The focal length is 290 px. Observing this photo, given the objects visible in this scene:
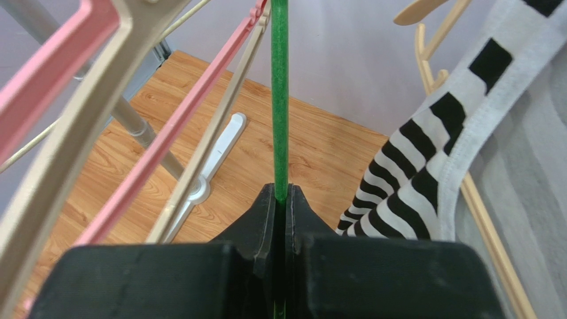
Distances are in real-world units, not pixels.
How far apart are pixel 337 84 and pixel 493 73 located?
0.421 meters

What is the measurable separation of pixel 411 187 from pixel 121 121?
0.295 meters

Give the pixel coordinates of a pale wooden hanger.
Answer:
(489,232)

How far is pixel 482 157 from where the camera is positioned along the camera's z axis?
160 mm

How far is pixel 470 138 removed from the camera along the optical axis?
6.14 inches

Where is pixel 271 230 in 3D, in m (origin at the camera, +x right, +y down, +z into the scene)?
(-0.003, 0.022, 0.087)

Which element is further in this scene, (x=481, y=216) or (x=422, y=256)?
(x=481, y=216)

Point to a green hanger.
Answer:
(279, 99)

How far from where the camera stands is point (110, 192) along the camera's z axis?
58.5 centimetres

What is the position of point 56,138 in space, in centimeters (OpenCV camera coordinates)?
(-8.2, -0.7, 10.4)

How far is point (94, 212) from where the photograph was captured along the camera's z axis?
0.569m

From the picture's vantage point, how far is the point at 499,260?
156mm

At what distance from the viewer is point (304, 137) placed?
2.015 feet

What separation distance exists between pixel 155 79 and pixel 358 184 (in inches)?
21.51

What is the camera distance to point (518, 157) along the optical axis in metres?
0.146

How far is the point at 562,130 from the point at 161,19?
18.8cm

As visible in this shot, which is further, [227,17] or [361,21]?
[227,17]

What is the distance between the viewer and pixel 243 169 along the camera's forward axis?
590mm

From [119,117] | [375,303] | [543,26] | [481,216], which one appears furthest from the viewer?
[119,117]
